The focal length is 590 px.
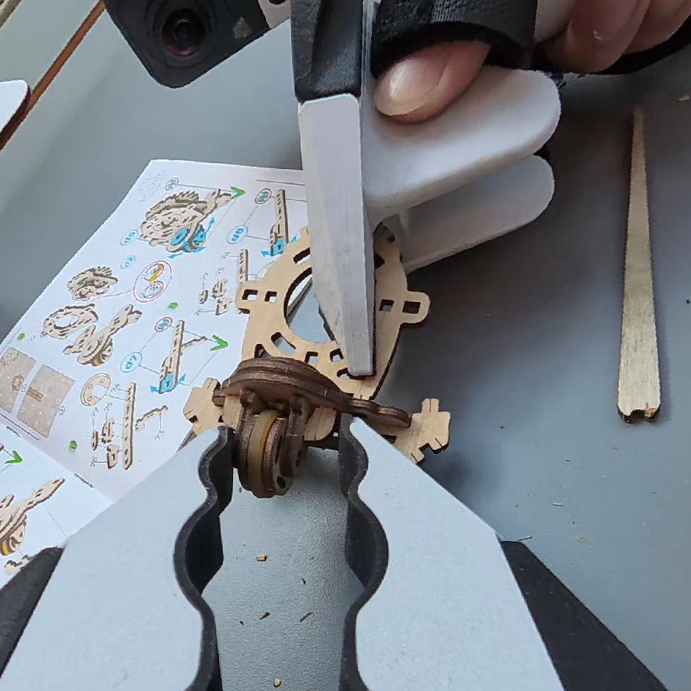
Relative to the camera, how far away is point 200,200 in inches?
11.20

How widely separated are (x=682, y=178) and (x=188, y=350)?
0.527 ft

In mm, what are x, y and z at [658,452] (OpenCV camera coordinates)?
(71, 27, 143)

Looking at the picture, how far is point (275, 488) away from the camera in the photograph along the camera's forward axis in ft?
0.434

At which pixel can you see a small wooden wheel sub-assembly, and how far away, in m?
(265, 447), 0.131 m

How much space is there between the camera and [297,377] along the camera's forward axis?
136mm

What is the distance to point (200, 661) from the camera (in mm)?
67

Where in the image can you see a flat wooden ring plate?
(265, 309)

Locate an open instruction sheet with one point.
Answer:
(58, 386)

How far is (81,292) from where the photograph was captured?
275 millimetres

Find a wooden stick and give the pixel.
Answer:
(639, 295)

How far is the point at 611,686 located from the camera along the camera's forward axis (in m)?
0.068

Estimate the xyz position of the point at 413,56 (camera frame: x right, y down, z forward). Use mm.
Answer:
(14, -63, 159)

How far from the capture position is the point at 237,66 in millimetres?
342

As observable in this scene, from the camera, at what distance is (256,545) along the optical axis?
0.166 meters
